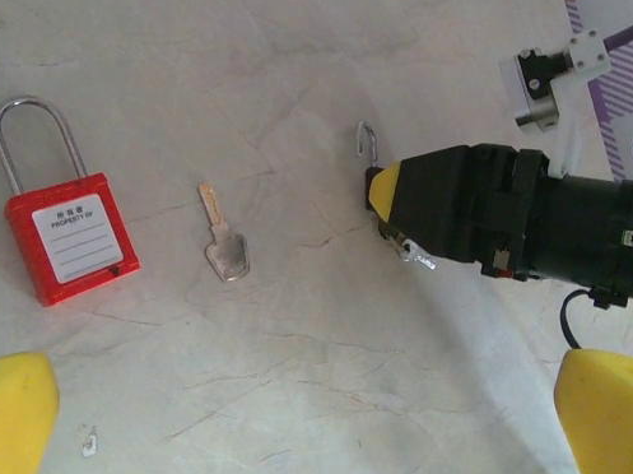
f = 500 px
<question>Would a gripper moving from the red padlock located at x=65, y=236 to the loose key located at x=226, y=246 need to go leftward in the frame?</question>
<answer>no</answer>
<question>Suppose the image were accidentally flipped horizontally. Would the small metal scrap located at x=89, y=441 then show up to the left or right of the loose key located at x=226, y=246?</question>
<answer>right</answer>
<question>If the red padlock located at x=65, y=236 were pushed a little toward the right edge of the frame, would it get farther from the centre?</question>
<answer>no</answer>
<question>If the camera rolled a full turn around its lens axis, which side of the image would the small metal scrap located at x=89, y=441 be on, left or right?</question>
<answer>left</answer>
